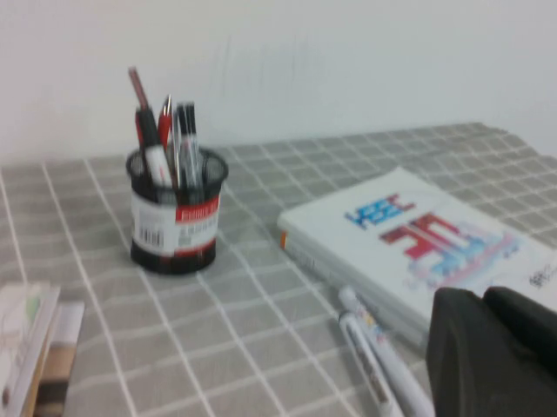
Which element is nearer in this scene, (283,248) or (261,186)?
(283,248)

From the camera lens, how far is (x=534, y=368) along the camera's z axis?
7.9cm

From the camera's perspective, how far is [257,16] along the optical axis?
659 mm

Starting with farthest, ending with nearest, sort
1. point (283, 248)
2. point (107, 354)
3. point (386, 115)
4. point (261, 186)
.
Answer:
point (386, 115), point (261, 186), point (283, 248), point (107, 354)

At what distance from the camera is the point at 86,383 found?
0.379 meters

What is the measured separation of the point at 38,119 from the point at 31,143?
0.032 meters

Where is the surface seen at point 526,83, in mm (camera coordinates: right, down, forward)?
(454, -236, 952)

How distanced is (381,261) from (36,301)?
0.299 meters

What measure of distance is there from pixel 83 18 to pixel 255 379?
0.423 metres

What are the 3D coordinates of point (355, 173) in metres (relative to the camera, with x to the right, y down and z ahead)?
(0.113, -0.058, 0.720)

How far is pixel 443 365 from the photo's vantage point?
10.7 cm

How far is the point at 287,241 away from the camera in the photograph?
0.543 m

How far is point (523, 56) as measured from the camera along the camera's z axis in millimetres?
910

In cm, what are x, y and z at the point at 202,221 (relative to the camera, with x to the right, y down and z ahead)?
(-6.3, 0.5, 47.0)

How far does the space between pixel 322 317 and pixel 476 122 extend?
631 mm

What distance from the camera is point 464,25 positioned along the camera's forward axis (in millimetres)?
820

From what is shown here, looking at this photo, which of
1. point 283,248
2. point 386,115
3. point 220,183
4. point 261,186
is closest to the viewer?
point 220,183

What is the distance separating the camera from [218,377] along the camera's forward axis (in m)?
0.398

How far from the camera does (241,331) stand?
1.449 ft

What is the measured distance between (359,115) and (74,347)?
0.569 metres

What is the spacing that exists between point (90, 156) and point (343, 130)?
14.97 inches

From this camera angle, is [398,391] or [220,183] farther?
[220,183]

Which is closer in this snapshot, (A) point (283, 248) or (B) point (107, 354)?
(B) point (107, 354)
